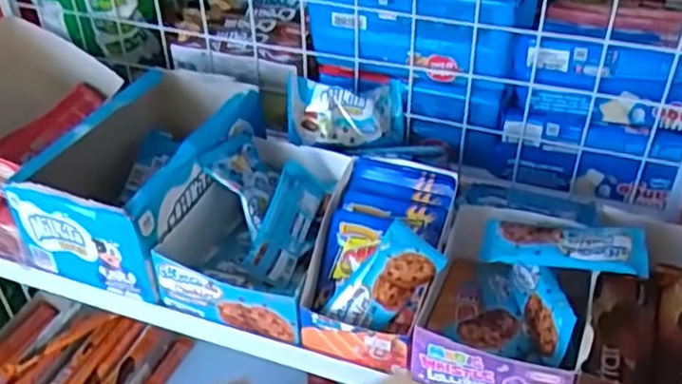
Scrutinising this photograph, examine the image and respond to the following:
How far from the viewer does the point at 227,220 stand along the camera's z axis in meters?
0.724

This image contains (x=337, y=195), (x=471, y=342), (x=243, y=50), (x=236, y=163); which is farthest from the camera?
(x=243, y=50)

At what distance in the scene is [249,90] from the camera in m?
0.749

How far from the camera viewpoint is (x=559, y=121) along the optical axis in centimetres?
72.3

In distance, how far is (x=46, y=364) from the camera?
1.024m

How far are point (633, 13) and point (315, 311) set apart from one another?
44.0cm

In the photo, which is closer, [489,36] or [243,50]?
[489,36]

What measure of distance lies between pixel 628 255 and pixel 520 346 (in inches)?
4.41

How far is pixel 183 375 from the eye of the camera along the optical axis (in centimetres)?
107.4

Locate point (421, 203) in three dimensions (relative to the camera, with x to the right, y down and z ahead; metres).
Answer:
(0.069, 0.010, 0.604)

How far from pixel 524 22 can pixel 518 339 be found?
305mm

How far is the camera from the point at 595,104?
2.301ft

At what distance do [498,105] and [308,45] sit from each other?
0.217 m

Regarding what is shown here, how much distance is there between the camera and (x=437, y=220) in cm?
58.9

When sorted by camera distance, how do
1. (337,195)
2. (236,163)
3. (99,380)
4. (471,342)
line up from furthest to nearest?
(99,380) > (236,163) > (337,195) > (471,342)

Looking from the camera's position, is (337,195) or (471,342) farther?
(337,195)

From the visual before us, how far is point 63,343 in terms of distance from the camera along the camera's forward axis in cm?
105.2

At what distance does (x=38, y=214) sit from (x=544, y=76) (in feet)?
1.621

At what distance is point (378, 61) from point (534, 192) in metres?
0.222

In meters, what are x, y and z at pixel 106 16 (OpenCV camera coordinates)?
(-0.279, -0.208, 0.840)

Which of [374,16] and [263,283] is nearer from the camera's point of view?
[263,283]

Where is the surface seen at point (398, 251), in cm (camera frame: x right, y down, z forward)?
(4.5, 4.7, 55.7)

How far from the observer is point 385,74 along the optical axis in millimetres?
765
